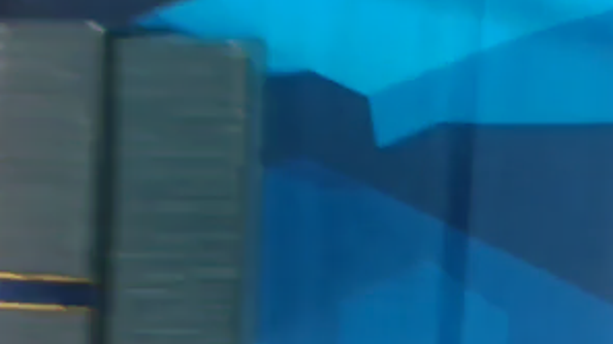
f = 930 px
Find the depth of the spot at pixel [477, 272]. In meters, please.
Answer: 0.426m
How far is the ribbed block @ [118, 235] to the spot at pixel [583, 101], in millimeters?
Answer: 226mm
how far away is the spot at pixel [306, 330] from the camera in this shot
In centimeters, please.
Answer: 43.6cm
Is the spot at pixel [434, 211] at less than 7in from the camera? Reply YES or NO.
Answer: NO
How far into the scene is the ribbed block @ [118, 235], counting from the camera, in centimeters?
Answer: 28.2cm
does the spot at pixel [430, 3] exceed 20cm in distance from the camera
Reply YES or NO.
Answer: YES
